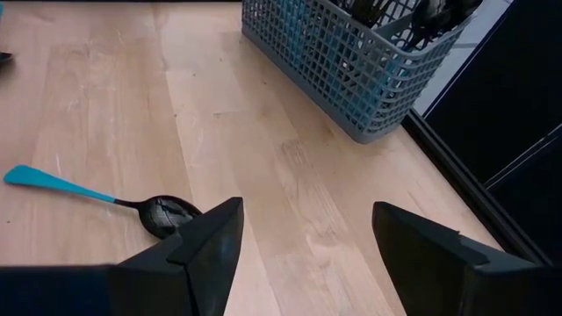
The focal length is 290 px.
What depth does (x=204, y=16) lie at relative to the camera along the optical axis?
1.668 ft

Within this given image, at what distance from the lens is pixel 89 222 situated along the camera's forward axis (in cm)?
25.0

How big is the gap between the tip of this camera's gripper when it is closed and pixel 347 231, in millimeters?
194

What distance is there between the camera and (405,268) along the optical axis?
82 millimetres

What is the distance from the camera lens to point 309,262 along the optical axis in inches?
10.27

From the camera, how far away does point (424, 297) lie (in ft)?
0.240

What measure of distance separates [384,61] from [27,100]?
1.312 feet

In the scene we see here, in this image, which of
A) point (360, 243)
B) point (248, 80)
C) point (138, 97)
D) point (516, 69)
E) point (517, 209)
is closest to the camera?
point (360, 243)

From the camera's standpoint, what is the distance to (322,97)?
38.8cm

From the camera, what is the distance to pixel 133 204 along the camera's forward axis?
250mm

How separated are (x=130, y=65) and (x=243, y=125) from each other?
18.9cm

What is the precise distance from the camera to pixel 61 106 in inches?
12.83

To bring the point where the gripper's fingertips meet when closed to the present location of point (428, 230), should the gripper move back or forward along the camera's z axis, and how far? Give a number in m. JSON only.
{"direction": "back", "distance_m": 0.032}

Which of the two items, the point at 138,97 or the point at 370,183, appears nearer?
the point at 370,183

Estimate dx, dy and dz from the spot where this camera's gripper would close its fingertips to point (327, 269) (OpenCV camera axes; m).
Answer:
(0.030, 0.082, 0.151)

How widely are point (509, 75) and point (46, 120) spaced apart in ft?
4.921

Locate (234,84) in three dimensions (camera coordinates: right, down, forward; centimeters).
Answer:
(-6.8, -10.5, 40.2)

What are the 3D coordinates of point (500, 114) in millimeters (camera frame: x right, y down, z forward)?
(939, -193, 1214)

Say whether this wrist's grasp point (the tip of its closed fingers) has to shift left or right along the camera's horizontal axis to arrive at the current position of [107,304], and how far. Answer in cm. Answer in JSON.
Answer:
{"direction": "left", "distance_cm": 3.3}

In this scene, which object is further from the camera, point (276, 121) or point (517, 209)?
point (517, 209)

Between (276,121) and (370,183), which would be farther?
(276,121)

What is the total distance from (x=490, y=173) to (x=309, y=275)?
139.2 cm

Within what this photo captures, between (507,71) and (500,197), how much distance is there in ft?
1.819

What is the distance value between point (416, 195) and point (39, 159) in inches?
15.92

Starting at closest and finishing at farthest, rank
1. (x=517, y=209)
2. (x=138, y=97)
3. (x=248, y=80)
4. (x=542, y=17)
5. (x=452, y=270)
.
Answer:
1. (x=452, y=270)
2. (x=138, y=97)
3. (x=248, y=80)
4. (x=542, y=17)
5. (x=517, y=209)

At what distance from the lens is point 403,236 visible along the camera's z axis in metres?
0.083

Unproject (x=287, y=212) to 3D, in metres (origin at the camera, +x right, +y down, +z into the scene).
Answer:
(0.005, 0.054, 0.290)
